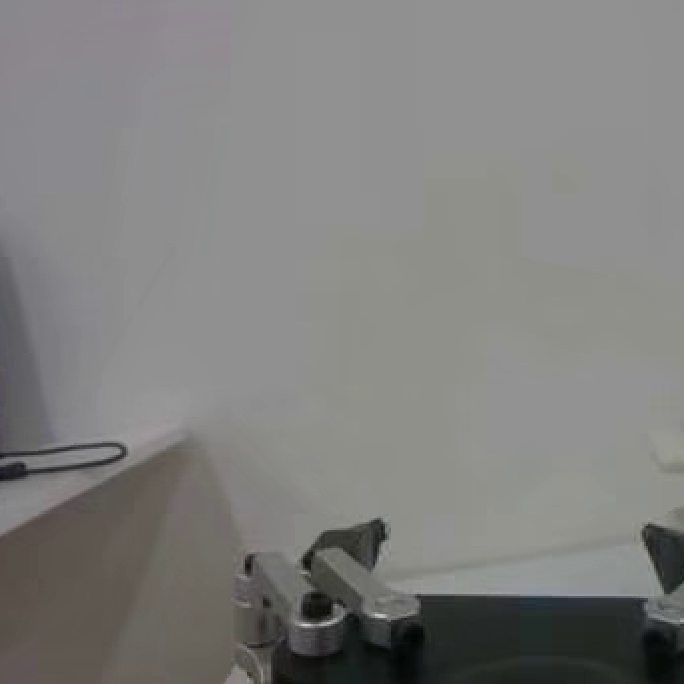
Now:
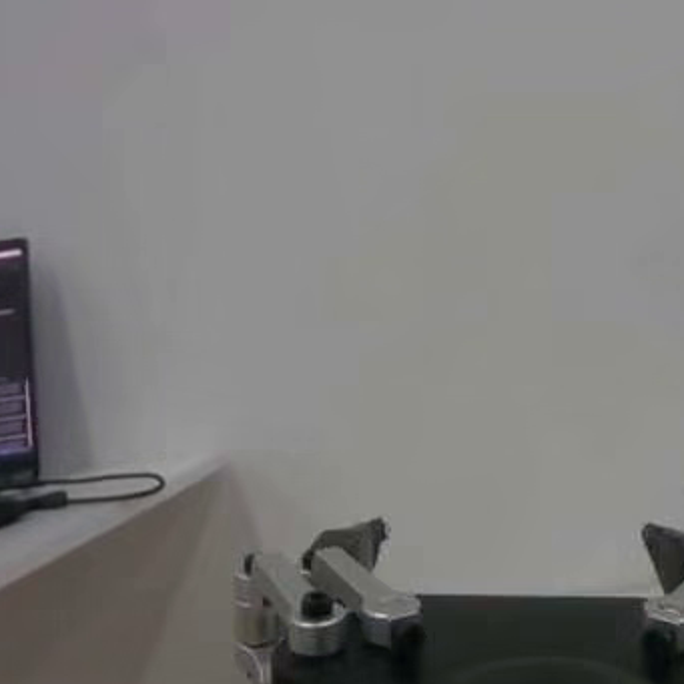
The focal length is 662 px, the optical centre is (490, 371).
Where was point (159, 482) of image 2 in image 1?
[121, 451]
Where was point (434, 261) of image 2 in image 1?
[397, 224]
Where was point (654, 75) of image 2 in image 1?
[616, 32]
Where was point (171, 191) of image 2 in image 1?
[124, 156]
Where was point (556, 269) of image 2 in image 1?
[521, 231]
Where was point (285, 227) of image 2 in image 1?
[245, 192]
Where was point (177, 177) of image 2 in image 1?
[130, 141]
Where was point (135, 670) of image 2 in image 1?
[107, 644]
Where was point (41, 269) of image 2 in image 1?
out of view
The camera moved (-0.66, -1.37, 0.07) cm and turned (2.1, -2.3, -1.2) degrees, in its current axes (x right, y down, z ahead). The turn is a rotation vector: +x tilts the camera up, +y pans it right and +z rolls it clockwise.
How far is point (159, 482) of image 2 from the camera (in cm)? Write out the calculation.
Match in image 1: (121, 451)
Lens distortion: small
With the camera's turn undone = (121, 451) rotated by (-2.1, 2.3, 1.2) degrees = (152, 466)
Parallax in y = 466 − 482 = -16 px
Pixels from centre = 466 − 371 = 95 px
Depth = (focal length × move down − pixels from centre × move ahead) / parallax = (662 × (-1.37) − 95 × 0.07) / (-16) = (-906.94 − 6.65) / (-16) = -913.59 / (-16) = 57.1 cm
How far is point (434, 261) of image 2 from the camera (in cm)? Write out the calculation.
Match in image 1: (397, 224)
Lens distortion: small
With the camera's turn undone = (397, 224) rotated by (-2.1, 2.3, 1.2) degrees = (427, 248)
Parallax in y = 248 − 261 = -13 px
Pixels from centre = 248 − 371 = -123 px
Depth = (focal length × move down − pixels from centre × move ahead) / parallax = (662 × (-1.37) − (-123) × 0.07) / (-13) = (-906.94 − (-8.61)) / (-13) = -898.33 / (-13) = 69.1 cm
